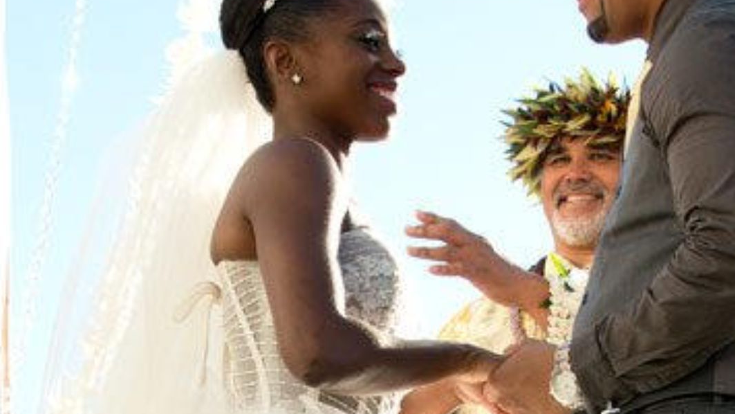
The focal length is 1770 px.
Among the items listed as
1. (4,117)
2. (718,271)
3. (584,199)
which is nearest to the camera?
(718,271)

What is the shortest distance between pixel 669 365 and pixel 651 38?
551mm

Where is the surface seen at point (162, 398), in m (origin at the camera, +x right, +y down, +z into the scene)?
(-0.38, 0.36, 3.35)

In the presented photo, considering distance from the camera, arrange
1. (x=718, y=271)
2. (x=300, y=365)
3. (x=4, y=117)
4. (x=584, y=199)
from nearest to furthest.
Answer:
1. (x=718, y=271)
2. (x=300, y=365)
3. (x=584, y=199)
4. (x=4, y=117)

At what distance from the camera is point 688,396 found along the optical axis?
7.68 ft

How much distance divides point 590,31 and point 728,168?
1.69 ft

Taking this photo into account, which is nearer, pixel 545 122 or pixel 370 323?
pixel 370 323

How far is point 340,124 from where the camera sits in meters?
3.39

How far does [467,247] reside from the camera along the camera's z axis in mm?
3595

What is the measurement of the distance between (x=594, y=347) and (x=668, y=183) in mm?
249

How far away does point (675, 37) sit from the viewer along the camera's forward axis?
2.43 metres

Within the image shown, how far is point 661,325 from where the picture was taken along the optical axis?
230cm

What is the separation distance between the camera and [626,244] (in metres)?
2.47

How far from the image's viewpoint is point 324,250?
3.05 meters

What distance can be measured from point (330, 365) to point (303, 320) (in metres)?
0.09

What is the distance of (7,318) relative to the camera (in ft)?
21.4

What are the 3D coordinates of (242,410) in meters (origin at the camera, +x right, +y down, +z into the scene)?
(-0.23, 0.37, 3.25)

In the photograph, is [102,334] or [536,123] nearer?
[102,334]

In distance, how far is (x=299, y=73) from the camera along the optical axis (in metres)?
3.42

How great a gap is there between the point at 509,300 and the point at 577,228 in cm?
80

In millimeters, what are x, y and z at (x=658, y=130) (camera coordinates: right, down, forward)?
(399, -105, 2403)

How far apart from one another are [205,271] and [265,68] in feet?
1.40

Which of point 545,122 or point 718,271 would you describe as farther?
point 545,122
